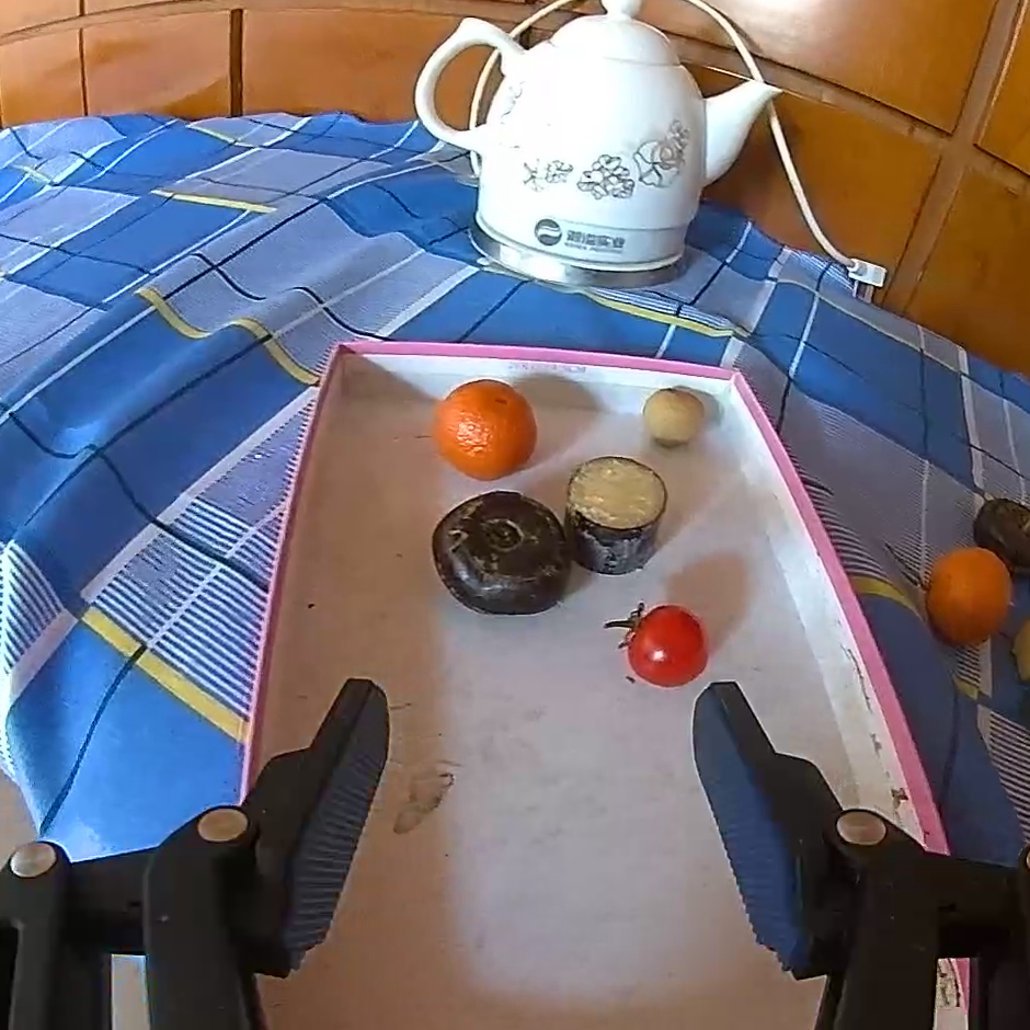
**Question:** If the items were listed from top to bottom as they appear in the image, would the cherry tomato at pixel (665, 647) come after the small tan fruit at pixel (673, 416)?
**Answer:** yes

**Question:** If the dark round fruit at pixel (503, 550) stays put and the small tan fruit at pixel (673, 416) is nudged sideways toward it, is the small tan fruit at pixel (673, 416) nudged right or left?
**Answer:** left

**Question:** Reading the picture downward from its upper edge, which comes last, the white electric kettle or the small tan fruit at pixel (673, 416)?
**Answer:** the small tan fruit

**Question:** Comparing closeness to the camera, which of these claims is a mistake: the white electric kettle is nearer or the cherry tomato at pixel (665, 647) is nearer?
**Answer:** the white electric kettle is nearer

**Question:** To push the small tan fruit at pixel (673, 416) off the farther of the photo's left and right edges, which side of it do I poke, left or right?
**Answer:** right

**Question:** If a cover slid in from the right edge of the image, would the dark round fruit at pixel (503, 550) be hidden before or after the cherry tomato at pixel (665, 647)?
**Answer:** after

